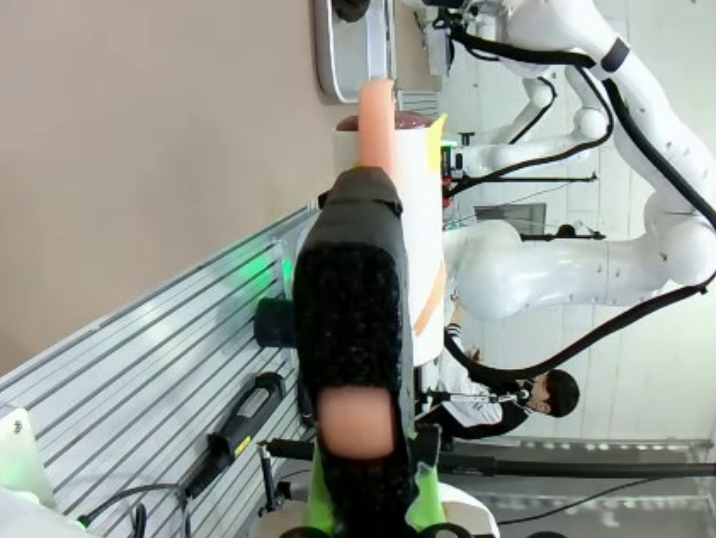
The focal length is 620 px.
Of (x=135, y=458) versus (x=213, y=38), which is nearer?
(x=213, y=38)

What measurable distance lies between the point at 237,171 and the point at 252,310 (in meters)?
0.422

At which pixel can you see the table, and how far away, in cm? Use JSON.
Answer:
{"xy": [36, 108], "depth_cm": 30.7}

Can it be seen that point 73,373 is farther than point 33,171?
Yes

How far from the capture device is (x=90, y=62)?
1.151 feet

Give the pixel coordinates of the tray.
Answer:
(349, 60)

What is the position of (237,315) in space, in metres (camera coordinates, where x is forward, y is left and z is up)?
(0.897, 0.178, -0.069)

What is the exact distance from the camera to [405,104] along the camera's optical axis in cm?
228.5

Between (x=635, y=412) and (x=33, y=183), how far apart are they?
4626 millimetres

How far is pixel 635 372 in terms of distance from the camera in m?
4.122

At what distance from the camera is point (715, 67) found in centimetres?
345.5

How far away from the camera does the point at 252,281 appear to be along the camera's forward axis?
94.6 cm

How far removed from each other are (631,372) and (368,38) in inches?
151.83

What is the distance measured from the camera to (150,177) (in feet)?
1.389

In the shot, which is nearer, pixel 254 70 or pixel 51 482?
pixel 51 482

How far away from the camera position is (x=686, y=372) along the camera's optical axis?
4.019 metres

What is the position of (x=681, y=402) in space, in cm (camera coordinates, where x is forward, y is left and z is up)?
(408.8, -240.3, -98.0)

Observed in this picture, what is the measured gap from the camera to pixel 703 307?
12.701 feet

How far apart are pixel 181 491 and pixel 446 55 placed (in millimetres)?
2615
